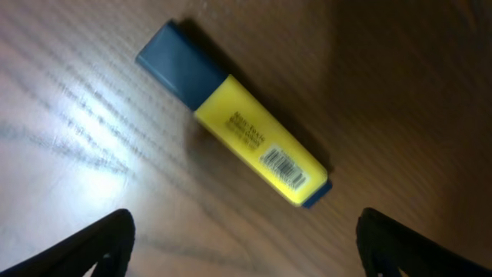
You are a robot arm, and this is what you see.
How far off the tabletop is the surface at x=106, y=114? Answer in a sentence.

It's 0.0 cm up.

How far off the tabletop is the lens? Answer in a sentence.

It's 12.8 cm up.

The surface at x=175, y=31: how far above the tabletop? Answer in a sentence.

It's 1.5 cm up.

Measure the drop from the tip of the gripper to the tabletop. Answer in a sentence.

The drop is 4.9 cm.

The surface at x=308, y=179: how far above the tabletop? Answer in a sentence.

Its height is 1.5 cm.

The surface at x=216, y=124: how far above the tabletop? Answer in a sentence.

It's 1.5 cm up.

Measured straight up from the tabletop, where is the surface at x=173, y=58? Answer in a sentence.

It's 1.6 cm up.

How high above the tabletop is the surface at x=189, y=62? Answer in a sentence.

It's 1.6 cm up.

